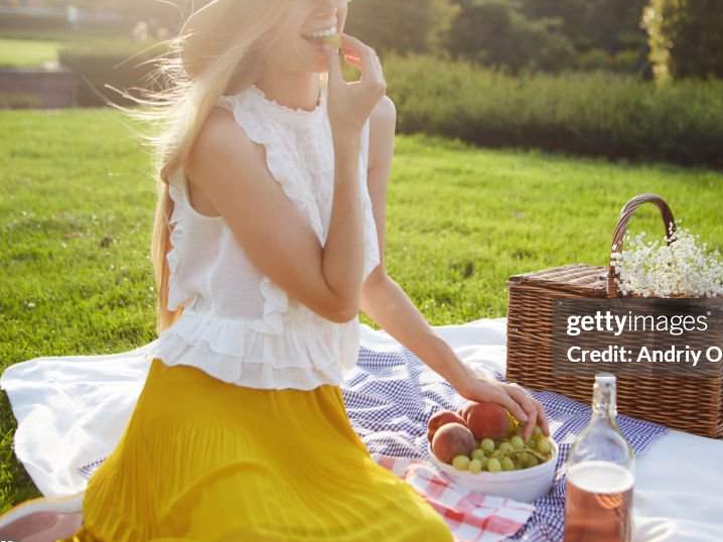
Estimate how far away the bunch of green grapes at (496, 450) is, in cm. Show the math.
Edge pixels: (451, 463), (554, 448)
Real size ≈ 34.0 cm
Apparent size = √((554 − 451)² + (463 − 448)²) = 104 px
Focal length ≈ 830 px
Distance = focal length × real size ÷ apparent size = 830 × 34.0 ÷ 104 = 271.3 cm
